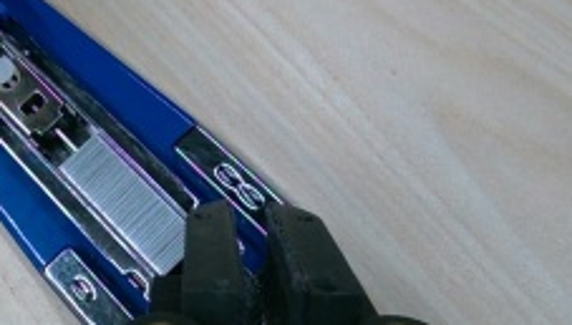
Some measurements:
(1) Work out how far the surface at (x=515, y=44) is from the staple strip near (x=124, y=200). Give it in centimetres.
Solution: 11.4 centimeters
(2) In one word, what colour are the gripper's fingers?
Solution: Black
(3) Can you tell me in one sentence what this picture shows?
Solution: An opened blue stapler with a row of silver staples lies on a pale wood-grain surface, with two dark gripper fingers at the bottom of the view.
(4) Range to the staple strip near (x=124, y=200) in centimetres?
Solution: 12.5 centimeters
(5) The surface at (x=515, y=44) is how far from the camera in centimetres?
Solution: 16.4 centimeters
